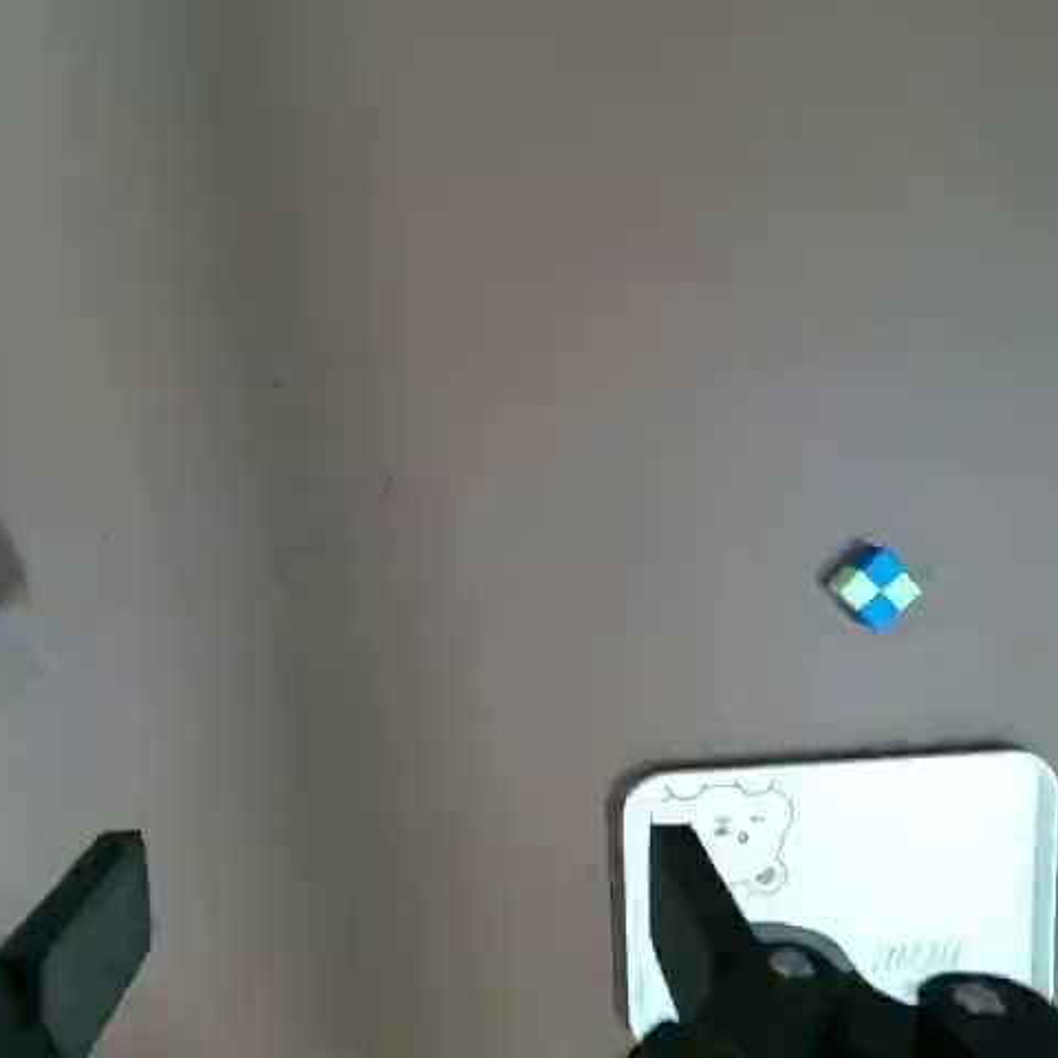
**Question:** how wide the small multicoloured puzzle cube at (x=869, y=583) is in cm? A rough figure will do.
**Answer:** About 5 cm

